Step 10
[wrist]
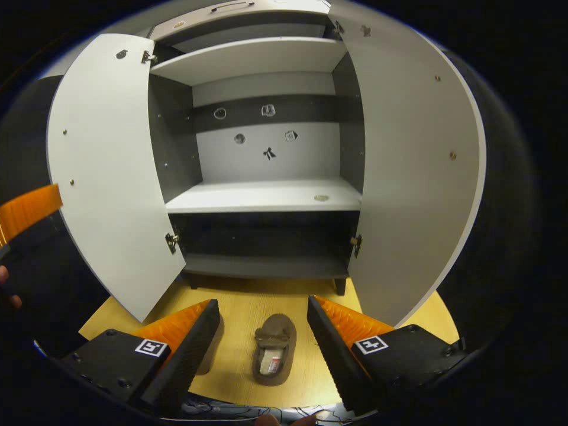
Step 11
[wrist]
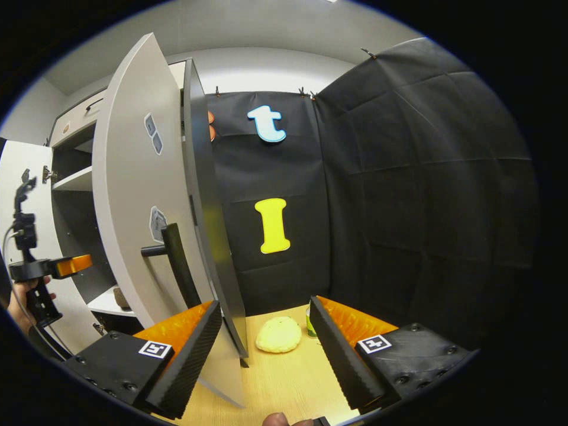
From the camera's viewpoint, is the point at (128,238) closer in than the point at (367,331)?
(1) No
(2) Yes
(1) No

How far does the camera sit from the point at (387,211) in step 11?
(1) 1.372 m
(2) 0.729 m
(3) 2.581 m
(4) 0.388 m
(2) 0.729 m

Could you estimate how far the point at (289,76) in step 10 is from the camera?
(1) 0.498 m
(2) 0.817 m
(1) 0.498 m

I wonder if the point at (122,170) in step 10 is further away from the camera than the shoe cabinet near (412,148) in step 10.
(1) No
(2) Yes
(2) Yes

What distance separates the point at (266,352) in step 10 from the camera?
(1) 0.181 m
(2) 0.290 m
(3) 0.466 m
(2) 0.290 m

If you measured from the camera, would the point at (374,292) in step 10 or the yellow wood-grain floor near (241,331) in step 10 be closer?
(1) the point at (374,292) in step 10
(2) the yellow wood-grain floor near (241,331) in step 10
(1) the point at (374,292) in step 10

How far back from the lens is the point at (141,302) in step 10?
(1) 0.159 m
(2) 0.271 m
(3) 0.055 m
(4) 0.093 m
(2) 0.271 m

